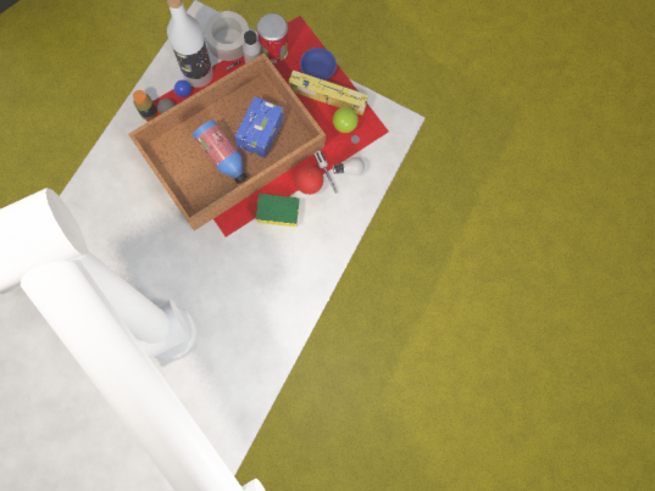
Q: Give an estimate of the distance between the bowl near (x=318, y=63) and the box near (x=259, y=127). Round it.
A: 0.3 meters
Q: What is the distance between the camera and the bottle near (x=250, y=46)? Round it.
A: 1.3 meters
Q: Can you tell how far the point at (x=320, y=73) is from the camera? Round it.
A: 1.4 meters
